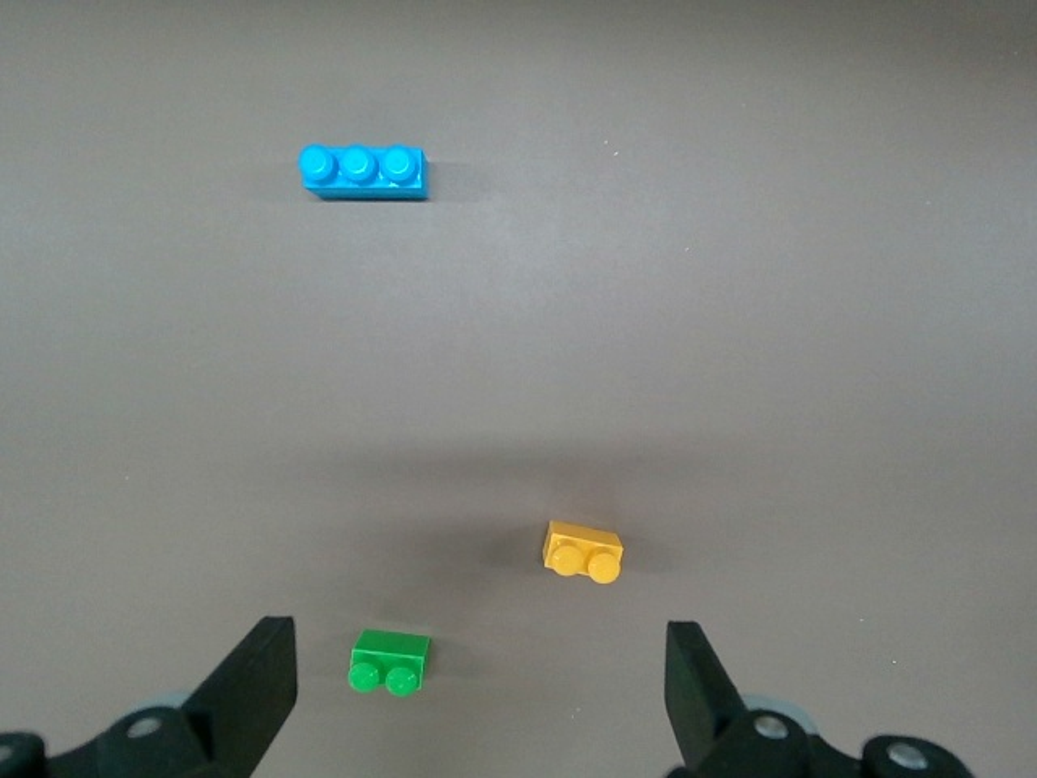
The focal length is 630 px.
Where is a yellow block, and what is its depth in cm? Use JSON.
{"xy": [584, 553], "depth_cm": 52.5}
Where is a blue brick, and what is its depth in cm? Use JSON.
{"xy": [363, 169], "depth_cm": 47.8}
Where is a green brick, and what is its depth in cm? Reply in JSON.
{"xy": [389, 662], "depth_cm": 53.3}
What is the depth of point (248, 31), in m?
0.512
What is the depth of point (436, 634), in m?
0.575
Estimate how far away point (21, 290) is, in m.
0.532
